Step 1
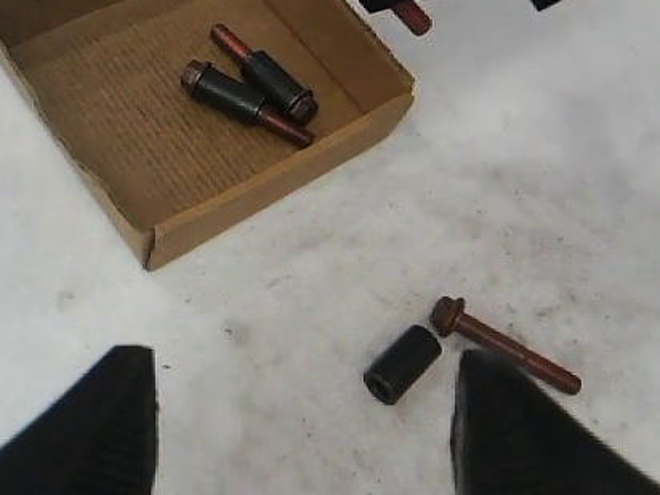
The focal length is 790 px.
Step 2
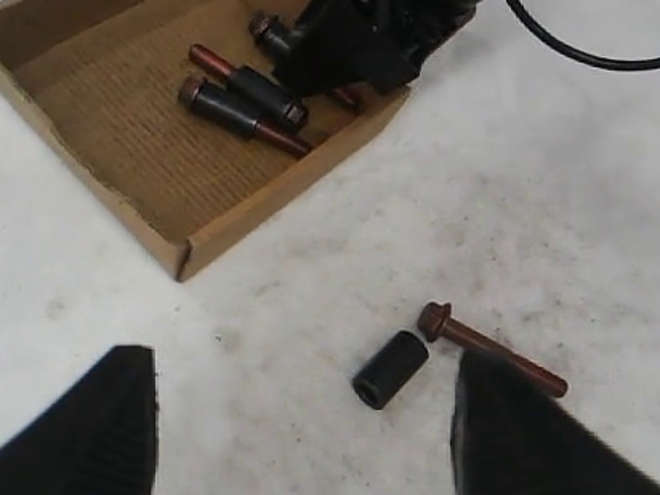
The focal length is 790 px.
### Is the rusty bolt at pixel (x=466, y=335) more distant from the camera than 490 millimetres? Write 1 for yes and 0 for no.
0

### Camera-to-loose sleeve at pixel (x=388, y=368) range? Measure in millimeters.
351

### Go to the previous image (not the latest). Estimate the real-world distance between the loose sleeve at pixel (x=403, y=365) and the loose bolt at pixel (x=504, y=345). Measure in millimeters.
54

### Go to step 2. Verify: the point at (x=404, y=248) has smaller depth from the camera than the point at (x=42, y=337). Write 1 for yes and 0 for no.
0

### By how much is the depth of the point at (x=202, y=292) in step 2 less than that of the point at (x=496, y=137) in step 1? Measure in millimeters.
75

